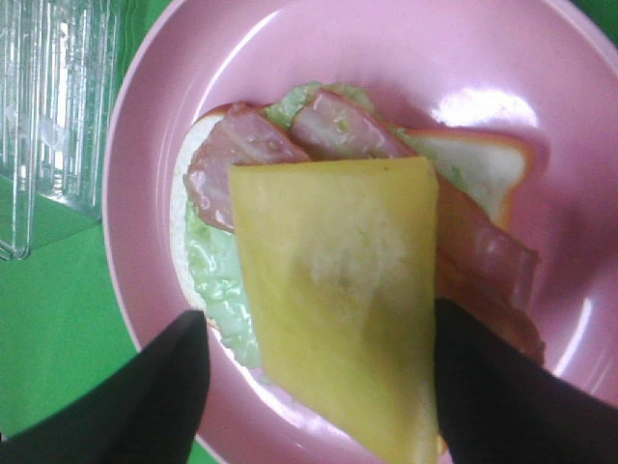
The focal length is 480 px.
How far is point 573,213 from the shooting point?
144mm

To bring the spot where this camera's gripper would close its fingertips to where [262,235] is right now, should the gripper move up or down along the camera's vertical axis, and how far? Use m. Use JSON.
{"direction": "up", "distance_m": 0.025}

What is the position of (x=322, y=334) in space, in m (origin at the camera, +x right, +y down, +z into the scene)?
(0.003, 0.031, 0.124)

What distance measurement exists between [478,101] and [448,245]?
2.08 inches

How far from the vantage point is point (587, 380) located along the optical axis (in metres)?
0.14

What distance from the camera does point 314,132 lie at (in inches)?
5.80

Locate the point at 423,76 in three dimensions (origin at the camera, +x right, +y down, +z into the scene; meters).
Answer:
(0.037, -0.045, 0.159)

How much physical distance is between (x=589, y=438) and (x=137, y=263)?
0.19 metres

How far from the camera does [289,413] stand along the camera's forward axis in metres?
0.21

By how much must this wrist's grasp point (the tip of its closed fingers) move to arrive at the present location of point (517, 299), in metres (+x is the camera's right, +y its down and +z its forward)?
(0.053, -0.010, 0.004)

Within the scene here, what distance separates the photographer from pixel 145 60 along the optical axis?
0.594ft

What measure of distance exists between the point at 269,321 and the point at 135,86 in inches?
4.28

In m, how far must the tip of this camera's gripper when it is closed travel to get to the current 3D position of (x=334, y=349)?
0.007

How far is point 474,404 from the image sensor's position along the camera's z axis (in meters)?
0.09

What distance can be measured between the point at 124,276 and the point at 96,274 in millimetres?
69

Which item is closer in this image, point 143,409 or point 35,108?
point 143,409

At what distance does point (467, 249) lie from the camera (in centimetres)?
12.5

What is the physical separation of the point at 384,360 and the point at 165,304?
0.13 m

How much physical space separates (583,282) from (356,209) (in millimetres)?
81

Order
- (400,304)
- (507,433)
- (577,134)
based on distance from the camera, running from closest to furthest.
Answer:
(507,433) → (400,304) → (577,134)

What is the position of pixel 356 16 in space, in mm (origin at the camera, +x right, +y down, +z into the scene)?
(16, -66, 163)

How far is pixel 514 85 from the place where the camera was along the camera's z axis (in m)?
0.14

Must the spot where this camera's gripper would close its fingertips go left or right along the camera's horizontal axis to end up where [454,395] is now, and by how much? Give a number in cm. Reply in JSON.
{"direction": "right", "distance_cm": 3.0}

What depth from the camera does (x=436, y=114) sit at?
6.27 inches

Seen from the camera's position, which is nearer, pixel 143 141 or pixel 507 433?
pixel 507 433

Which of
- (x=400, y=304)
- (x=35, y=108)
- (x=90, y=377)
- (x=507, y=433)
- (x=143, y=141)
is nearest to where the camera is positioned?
(x=507, y=433)

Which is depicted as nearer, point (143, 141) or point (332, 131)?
point (332, 131)
